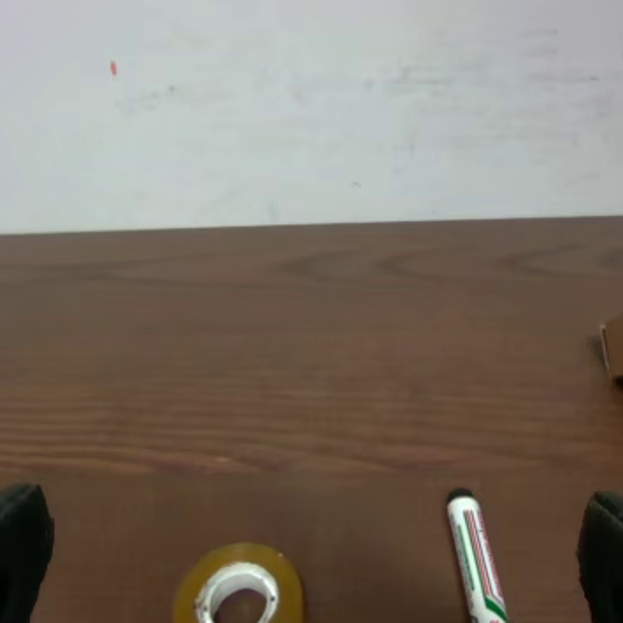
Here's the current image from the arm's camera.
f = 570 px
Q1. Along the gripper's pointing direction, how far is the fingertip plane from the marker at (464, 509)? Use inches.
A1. 5.3in

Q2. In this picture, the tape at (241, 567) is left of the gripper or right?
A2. Left

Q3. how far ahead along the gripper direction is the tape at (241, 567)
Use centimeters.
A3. 10.6cm

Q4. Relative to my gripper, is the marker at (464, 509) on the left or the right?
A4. Right

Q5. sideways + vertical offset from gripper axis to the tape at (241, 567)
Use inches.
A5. 1.2in to the left, 5.5in down

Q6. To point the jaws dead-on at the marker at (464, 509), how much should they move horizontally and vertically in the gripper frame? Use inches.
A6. 2.9in to the right, 5.2in down

